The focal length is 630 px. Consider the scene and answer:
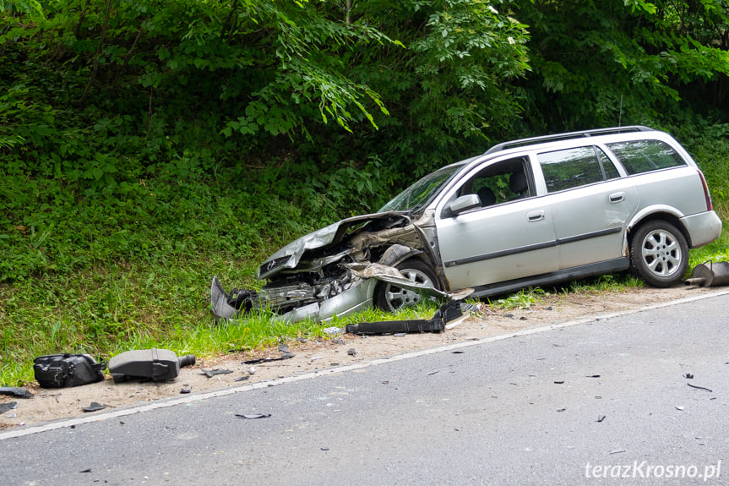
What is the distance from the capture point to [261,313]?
21.6 ft

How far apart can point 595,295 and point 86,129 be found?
8.18 metres

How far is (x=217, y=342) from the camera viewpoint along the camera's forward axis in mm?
5902

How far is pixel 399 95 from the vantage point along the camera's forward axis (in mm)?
10742

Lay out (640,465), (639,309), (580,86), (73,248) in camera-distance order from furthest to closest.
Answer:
(580,86)
(73,248)
(639,309)
(640,465)

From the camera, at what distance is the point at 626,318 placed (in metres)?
6.26

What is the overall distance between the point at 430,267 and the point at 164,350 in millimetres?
3050

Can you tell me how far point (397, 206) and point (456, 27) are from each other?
3.30 meters

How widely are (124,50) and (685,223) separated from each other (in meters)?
8.87

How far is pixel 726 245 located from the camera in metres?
10.3

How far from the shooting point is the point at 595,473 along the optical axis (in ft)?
10.1

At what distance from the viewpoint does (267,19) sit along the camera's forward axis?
8656mm

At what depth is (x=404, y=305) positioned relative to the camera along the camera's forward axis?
22.6 ft

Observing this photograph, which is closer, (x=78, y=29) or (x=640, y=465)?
(x=640, y=465)

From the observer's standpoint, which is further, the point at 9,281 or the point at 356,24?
the point at 356,24

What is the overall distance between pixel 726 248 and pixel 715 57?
442cm

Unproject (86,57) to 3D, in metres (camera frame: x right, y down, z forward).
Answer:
(-5.02, -3.35, 11.41)

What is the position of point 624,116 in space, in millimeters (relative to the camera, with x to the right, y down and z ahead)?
(5355, -2608, 13008)

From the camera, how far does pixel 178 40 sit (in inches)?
391

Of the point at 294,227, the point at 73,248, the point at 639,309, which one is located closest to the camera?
the point at 639,309

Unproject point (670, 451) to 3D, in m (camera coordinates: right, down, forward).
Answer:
(1.59, 1.08, 3.28)

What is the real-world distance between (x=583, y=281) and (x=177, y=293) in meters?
5.18
